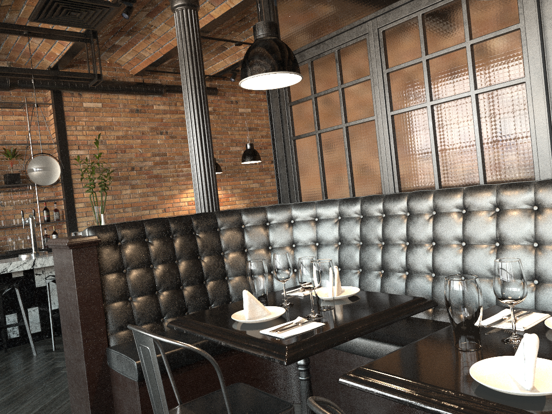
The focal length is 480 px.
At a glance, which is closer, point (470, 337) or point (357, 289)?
point (470, 337)

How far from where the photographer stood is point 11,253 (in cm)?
652

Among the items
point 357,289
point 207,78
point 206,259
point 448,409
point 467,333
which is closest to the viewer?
point 448,409

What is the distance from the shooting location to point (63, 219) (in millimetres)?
7304

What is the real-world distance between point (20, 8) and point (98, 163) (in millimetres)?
2211

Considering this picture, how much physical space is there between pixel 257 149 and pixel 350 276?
21.0ft

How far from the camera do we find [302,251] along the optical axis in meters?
3.35

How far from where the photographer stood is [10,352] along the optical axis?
482 centimetres

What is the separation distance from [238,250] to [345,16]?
6.41ft

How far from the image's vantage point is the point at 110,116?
24.6 feet

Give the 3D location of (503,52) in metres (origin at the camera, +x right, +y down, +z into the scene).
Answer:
(1.32, -0.90, 2.77)

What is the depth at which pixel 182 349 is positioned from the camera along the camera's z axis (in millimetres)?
2601

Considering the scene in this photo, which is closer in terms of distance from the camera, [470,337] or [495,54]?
[470,337]

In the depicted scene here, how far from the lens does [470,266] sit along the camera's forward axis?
97.7 inches

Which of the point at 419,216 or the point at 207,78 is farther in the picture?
the point at 207,78

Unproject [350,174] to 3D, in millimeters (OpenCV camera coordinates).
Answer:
(587, -252, 3758)

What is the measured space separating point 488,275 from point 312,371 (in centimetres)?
113

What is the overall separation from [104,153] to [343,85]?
192 inches

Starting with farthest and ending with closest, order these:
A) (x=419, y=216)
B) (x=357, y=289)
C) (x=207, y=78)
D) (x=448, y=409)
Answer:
(x=207, y=78) → (x=419, y=216) → (x=357, y=289) → (x=448, y=409)

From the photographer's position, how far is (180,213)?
8.17m

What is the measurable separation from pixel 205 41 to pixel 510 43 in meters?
5.26

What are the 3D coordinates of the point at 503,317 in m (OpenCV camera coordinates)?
(0.77, 0.37, 1.62)

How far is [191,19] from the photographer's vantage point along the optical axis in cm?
389
